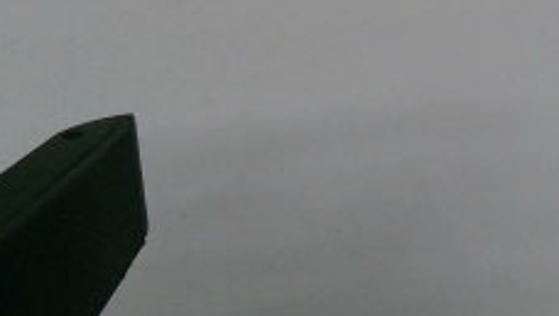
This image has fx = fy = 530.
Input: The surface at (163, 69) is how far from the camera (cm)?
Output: 16.7 centimeters
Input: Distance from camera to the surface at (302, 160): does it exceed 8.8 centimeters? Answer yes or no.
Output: yes
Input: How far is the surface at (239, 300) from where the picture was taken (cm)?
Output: 13.4 centimeters
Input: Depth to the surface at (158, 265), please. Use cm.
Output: 13.8 centimeters
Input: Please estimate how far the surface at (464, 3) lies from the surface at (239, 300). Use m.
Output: 0.130 meters
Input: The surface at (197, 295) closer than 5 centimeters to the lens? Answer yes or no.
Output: no
